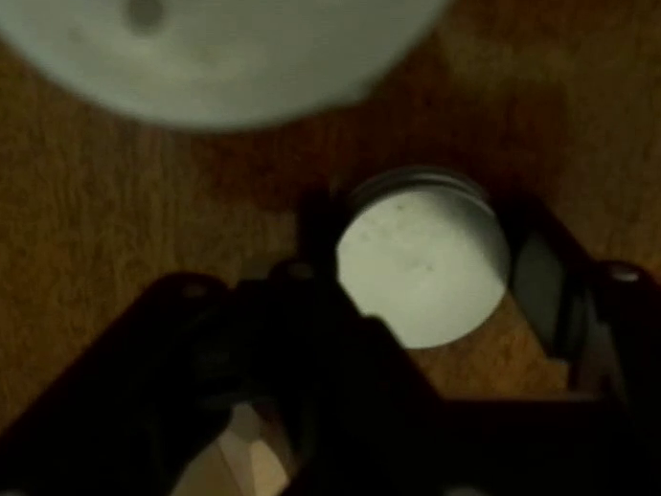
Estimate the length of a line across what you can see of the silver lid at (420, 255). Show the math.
Physical size: about 4.3 cm
Opposite edges: (381, 174), (460, 337)
Size in the image = sqrt((460 - 381)^2 + (337 - 174)^2) = 181 px
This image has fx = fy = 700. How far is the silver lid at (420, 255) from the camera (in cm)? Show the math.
Distance = focal length * physical size / size in the image = 700 * 4.3 / 181 = 16.6 cm
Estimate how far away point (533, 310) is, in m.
0.148
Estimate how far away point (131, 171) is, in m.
0.164
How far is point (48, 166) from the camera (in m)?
0.164
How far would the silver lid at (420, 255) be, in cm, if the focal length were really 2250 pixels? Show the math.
Distance = focal length * physical size / size in the image = 2250 * 4.3 / 181 = 53.5 cm
